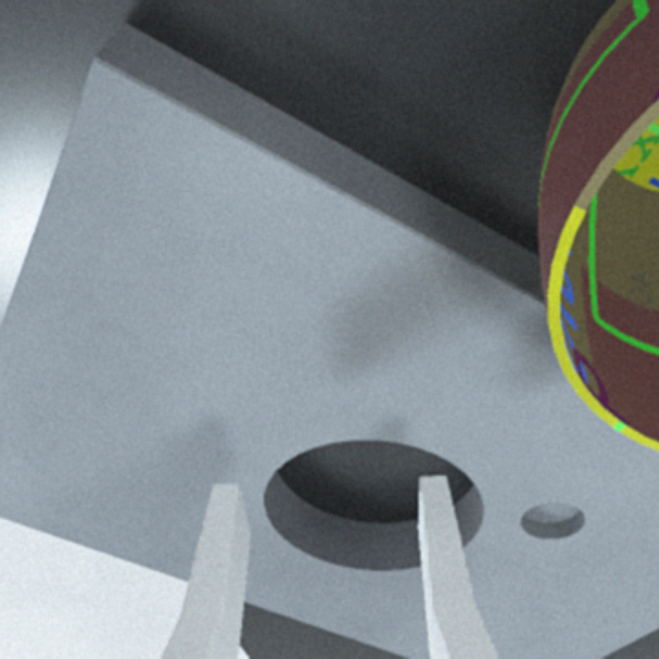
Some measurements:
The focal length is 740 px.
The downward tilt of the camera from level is 48 deg.
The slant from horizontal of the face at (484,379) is 0 deg.
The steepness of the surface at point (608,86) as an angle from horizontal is 86 deg.
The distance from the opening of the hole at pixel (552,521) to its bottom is 0.5 cm.
